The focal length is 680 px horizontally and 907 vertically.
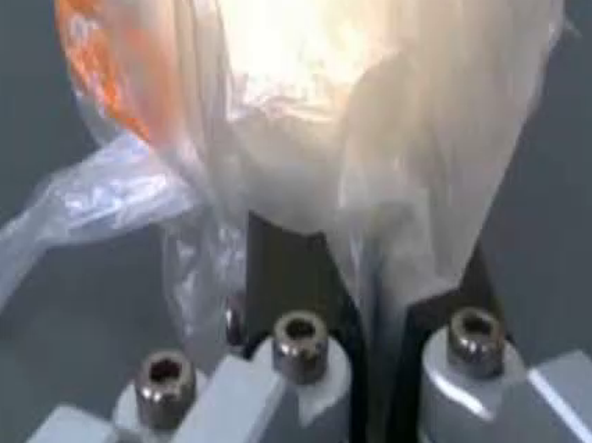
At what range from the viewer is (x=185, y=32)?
113mm

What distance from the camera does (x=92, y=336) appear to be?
0.193 metres

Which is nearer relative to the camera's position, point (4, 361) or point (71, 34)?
point (71, 34)

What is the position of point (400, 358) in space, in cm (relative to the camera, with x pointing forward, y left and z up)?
(10.5, -1.6, -1.6)

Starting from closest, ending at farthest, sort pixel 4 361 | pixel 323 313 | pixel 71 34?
1. pixel 323 313
2. pixel 71 34
3. pixel 4 361

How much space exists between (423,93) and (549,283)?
144 millimetres

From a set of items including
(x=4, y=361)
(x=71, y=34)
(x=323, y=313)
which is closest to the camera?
(x=323, y=313)

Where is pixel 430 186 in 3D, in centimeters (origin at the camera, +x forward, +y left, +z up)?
(10.8, -2.1, 0.4)

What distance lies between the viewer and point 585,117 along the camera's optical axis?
26.5 cm

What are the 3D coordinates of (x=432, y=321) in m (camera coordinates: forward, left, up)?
(0.103, -0.021, -0.011)

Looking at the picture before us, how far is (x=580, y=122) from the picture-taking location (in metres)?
0.263

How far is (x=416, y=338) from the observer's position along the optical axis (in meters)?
0.103

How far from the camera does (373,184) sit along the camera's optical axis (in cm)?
10.6

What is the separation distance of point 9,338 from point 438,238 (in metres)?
0.133

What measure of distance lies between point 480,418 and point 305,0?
0.053 meters

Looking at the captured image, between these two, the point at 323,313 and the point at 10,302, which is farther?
the point at 10,302

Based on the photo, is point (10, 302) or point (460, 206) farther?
point (10, 302)

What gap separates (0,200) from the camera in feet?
0.671

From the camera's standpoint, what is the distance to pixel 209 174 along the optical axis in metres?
0.117

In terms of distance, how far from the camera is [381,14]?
0.342 ft

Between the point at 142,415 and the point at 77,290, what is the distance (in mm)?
115

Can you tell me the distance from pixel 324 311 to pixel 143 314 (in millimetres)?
110
